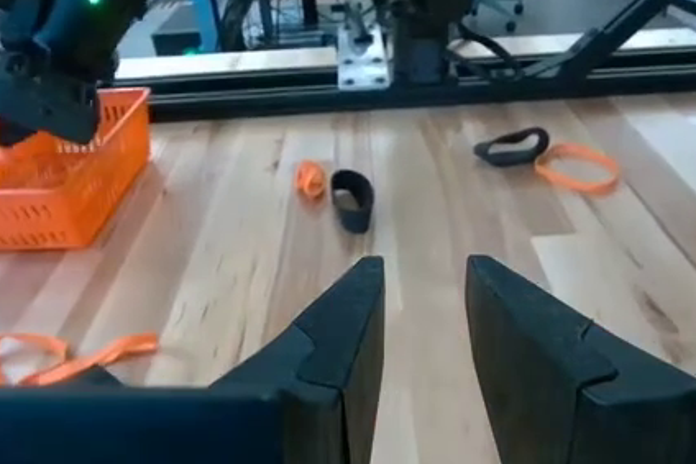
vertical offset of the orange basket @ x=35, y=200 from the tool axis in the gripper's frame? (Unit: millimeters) down: 62 millimeters
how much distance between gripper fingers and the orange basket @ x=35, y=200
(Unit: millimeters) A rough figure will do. 310 millimeters
